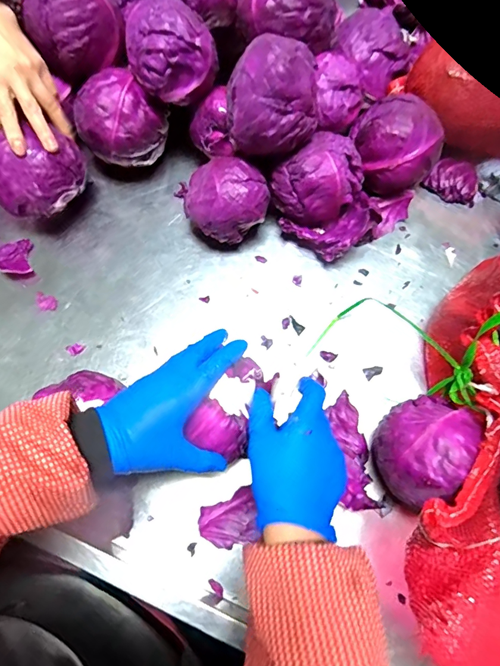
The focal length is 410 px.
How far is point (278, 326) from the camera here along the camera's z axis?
1.668ft

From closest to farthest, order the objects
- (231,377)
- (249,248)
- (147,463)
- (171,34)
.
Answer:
(147,463), (231,377), (171,34), (249,248)

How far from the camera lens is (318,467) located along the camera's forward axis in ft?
1.08

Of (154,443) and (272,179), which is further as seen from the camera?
(272,179)

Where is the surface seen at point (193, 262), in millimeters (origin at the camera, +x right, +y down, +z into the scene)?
(-74, -93, 542)

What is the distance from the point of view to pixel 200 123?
50.8cm

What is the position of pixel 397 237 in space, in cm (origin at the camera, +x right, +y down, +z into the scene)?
(19.4, -12.5, 54.0)

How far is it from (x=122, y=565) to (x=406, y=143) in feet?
1.82

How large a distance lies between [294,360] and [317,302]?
0.272 ft

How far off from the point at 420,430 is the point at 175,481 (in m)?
0.27

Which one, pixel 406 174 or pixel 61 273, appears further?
pixel 61 273

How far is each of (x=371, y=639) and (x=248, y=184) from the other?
1.405ft

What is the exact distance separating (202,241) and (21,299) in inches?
9.82

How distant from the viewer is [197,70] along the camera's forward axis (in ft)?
1.52

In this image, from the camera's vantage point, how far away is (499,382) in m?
0.36

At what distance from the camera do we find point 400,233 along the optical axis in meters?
0.54

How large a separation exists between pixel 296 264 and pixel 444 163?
0.24 m

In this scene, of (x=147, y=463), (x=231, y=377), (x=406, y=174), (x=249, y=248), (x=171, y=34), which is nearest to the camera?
(x=147, y=463)

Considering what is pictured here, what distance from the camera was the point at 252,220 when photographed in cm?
49.4

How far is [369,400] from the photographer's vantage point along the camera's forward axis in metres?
0.47

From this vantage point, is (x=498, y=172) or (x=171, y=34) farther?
(x=498, y=172)

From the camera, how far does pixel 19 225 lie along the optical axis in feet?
1.88

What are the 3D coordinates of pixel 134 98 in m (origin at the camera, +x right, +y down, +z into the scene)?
(-0.139, -0.281, 0.493)
